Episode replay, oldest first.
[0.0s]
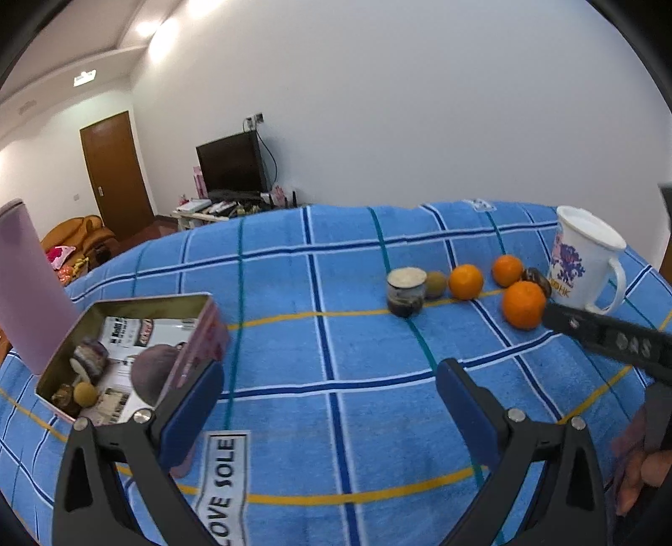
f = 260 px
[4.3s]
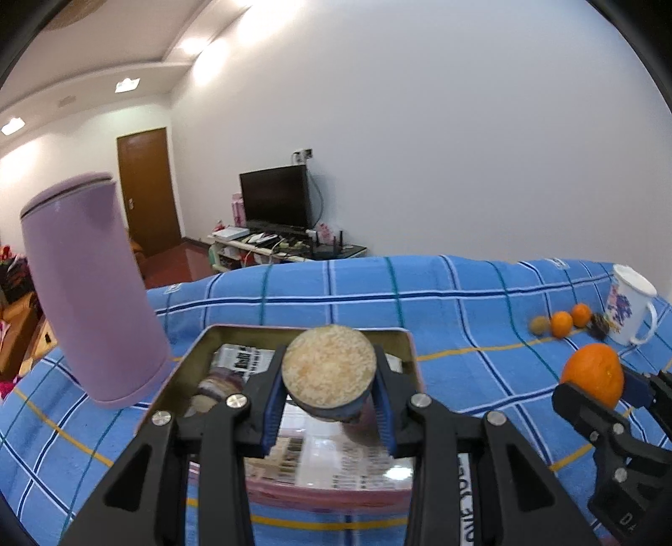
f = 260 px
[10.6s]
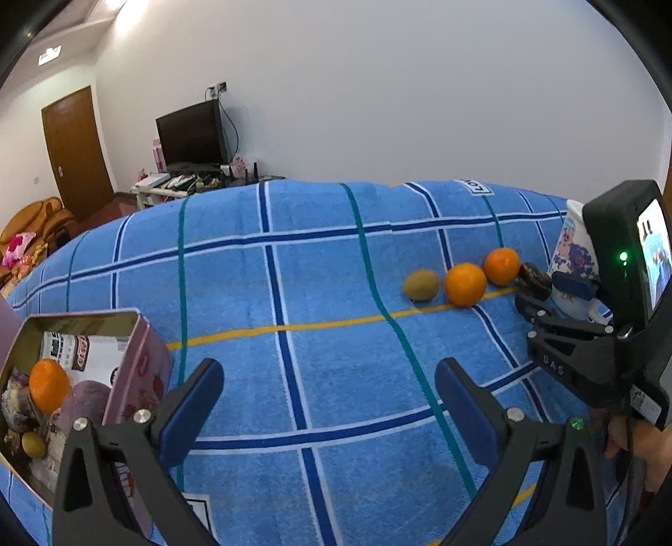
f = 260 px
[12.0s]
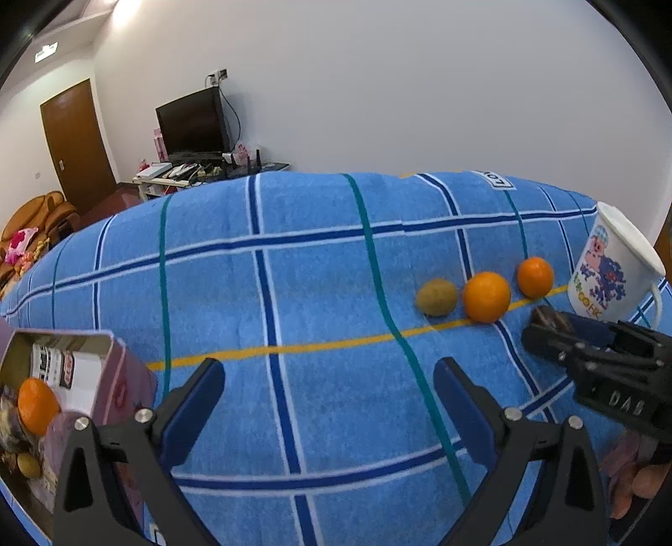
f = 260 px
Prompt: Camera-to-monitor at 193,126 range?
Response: I'd estimate 131.0 centimeters.

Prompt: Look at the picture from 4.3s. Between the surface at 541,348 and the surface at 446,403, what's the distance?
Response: My estimate is 16.3 centimeters.

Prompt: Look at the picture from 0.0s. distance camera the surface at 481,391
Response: About 7.5 centimeters from the camera.

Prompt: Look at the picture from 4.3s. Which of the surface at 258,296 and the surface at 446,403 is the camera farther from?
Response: The surface at 258,296 lies farther out.

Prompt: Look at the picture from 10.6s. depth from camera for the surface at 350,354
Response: Around 16.4 centimeters.

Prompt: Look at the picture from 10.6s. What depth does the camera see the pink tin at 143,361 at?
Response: The pink tin at 143,361 sits about 11.8 centimeters away.

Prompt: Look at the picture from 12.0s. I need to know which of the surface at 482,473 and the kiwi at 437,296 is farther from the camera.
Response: The kiwi at 437,296 is farther.

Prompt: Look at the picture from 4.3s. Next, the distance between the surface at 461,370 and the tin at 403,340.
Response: The distance is about 7.4 centimeters.

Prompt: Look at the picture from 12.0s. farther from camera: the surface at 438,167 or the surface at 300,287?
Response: The surface at 438,167 is further away.

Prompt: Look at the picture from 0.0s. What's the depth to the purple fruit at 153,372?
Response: Roughly 13.7 centimeters.

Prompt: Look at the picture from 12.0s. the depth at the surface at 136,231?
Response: It's about 16.8 centimeters away.

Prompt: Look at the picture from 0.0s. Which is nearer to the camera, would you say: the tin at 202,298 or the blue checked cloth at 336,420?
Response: Closer: the blue checked cloth

